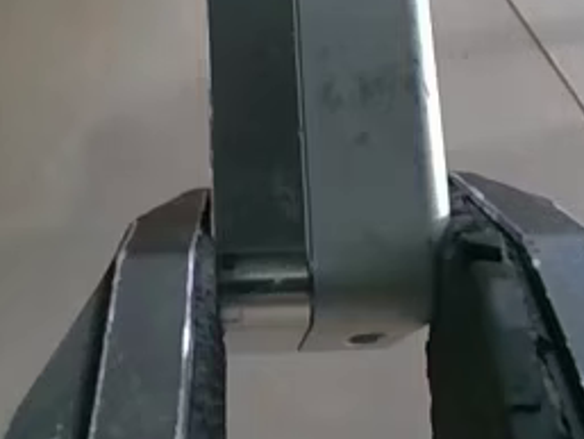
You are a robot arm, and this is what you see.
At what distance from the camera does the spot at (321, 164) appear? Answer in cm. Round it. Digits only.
9
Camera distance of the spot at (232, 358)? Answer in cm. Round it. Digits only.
13
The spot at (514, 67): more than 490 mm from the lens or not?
no
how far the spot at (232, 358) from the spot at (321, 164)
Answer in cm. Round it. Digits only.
5
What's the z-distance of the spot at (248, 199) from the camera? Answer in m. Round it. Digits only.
0.09
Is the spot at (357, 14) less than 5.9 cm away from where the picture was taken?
no
